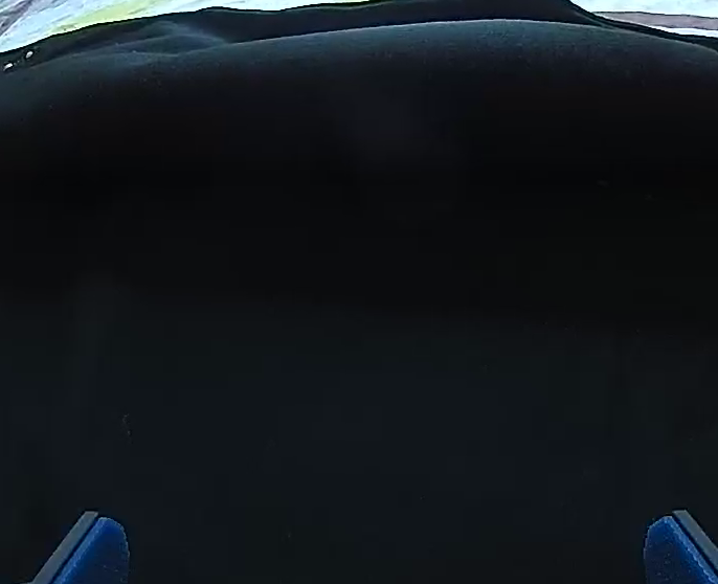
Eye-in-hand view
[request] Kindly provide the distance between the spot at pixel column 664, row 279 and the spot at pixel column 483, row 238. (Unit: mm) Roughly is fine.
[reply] 52 millimeters.
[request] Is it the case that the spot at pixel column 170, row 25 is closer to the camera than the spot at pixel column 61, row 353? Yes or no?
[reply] No.
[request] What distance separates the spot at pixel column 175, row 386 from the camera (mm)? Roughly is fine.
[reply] 159 millimeters.
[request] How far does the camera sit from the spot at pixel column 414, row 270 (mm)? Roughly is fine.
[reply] 172 millimeters.
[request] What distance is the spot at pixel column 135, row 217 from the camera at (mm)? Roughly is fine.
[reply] 201 millimeters.
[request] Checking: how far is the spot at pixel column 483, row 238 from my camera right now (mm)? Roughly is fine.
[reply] 176 millimeters.
